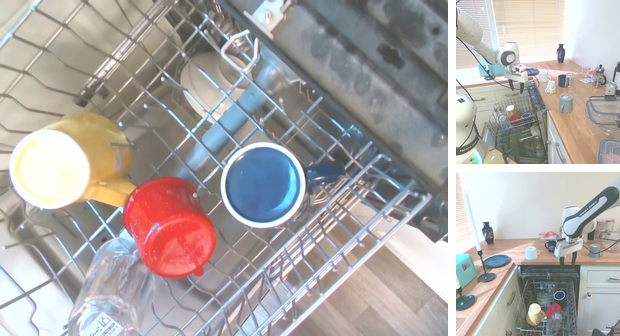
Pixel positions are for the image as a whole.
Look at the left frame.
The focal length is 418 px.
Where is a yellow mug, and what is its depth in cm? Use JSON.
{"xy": [66, 162], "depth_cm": 42.4}
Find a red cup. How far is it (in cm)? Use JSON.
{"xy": [169, 229], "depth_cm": 41.8}
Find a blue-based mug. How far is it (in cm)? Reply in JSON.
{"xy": [264, 185], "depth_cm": 41.7}
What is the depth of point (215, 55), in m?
0.56
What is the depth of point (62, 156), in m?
0.42
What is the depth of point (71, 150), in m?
0.42
